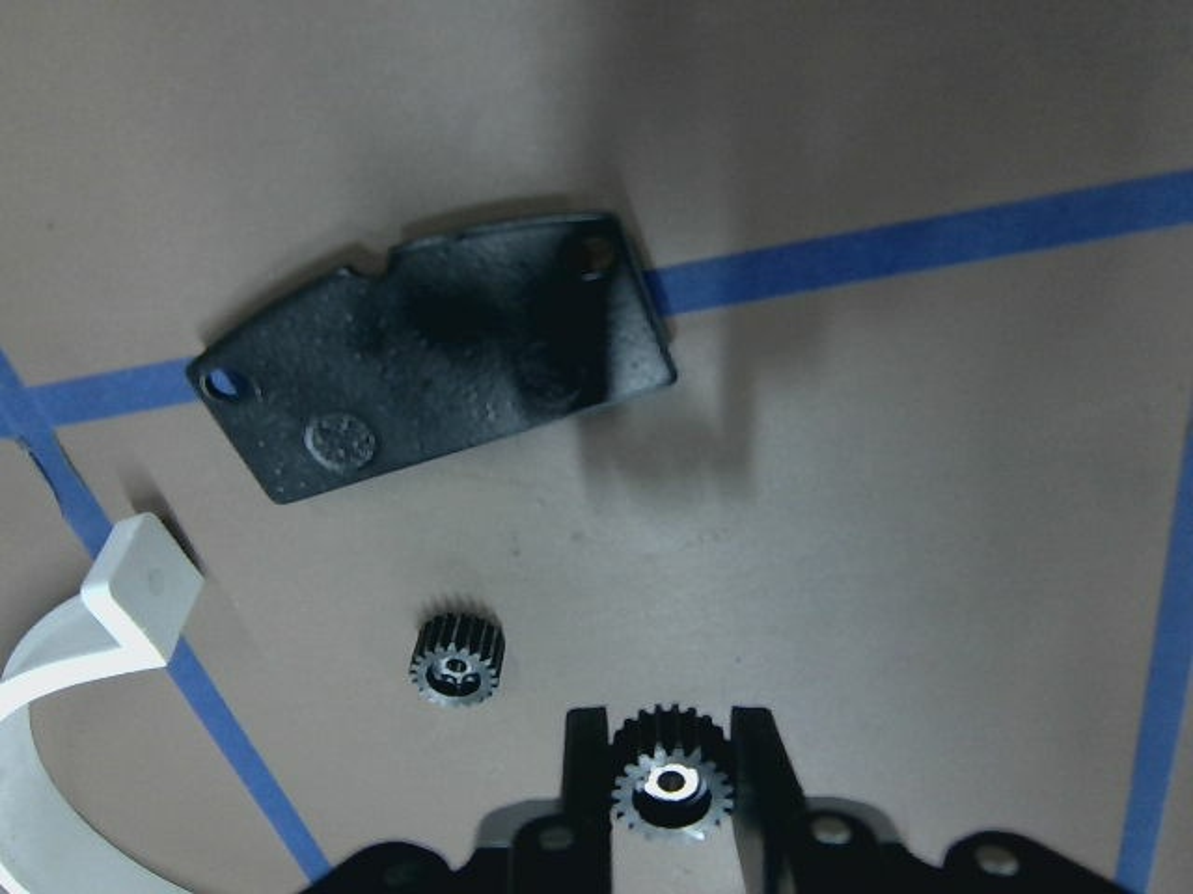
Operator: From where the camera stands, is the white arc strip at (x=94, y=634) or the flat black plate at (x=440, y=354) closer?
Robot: flat black plate
